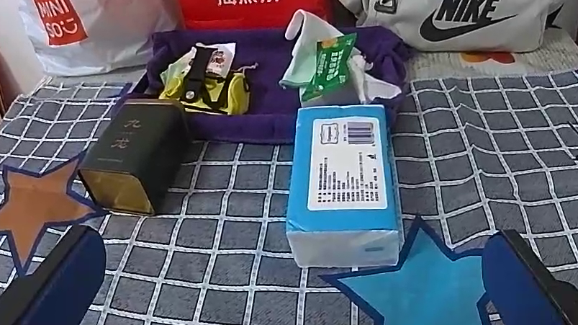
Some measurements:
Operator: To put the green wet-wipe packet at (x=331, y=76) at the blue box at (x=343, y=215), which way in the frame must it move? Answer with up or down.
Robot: Down.
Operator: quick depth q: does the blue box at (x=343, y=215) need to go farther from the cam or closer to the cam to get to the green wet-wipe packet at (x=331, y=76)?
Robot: Farther.
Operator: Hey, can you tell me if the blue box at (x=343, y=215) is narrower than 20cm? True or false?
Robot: True.
